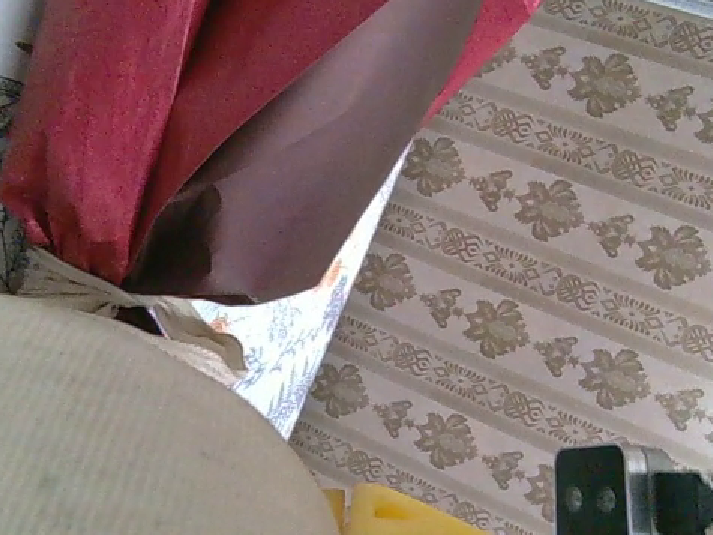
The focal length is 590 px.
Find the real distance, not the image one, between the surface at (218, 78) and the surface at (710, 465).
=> 668 millimetres.
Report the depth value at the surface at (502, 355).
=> 653 millimetres.
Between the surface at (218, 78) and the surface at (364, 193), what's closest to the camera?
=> The surface at (218, 78).
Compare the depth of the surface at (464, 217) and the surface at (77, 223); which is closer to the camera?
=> The surface at (77, 223).
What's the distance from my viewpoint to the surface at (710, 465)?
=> 607 millimetres.
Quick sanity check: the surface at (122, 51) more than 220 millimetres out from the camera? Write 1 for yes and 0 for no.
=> 0
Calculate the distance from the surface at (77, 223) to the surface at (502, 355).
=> 575 millimetres.
